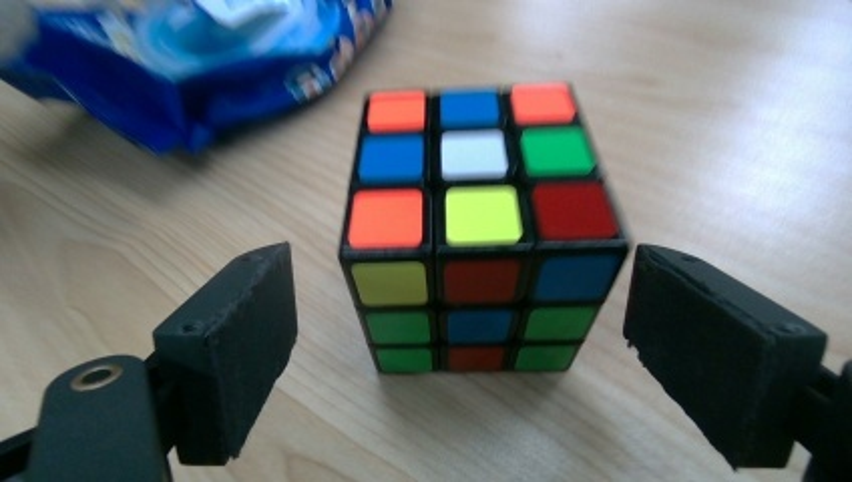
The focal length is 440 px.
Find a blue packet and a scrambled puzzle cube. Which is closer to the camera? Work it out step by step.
Blue packet: pixel (181, 69), depth ~ 20.1 cm
Scrambled puzzle cube: pixel (483, 239), depth ~ 8.6 cm
Comparison: 8.6 < 20.1
Closer to the camera: scrambled puzzle cube
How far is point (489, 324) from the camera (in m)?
0.112
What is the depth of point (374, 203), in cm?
8.4
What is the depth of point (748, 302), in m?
0.068
